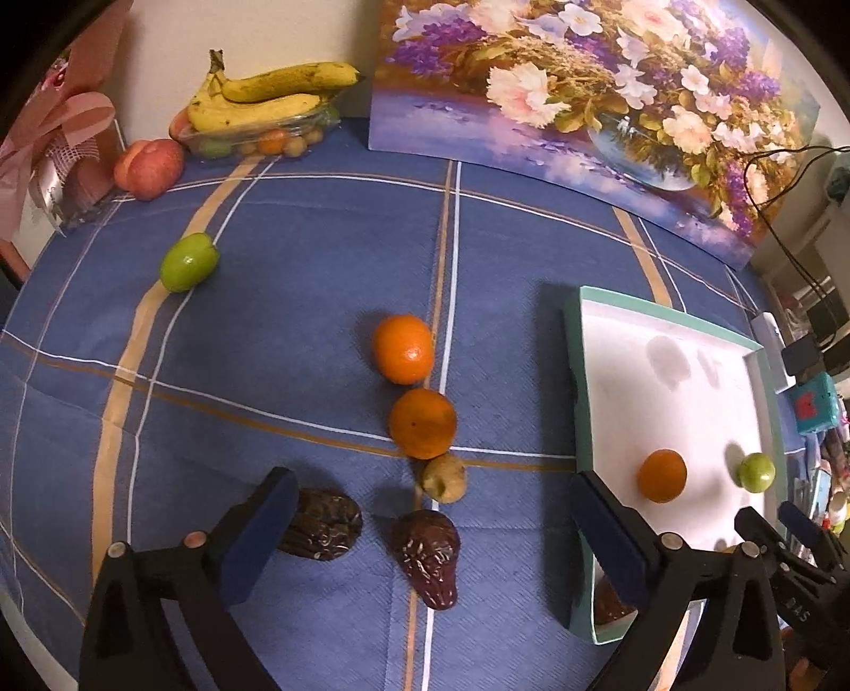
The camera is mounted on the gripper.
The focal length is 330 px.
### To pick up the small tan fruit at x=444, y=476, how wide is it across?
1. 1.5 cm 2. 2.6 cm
2.

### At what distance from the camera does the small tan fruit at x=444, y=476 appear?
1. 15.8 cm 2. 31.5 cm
1.

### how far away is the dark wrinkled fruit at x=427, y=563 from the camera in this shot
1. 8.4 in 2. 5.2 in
2.

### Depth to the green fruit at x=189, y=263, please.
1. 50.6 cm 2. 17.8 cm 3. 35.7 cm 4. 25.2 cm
2.

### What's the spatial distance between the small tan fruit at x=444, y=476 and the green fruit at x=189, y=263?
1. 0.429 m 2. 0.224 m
2.

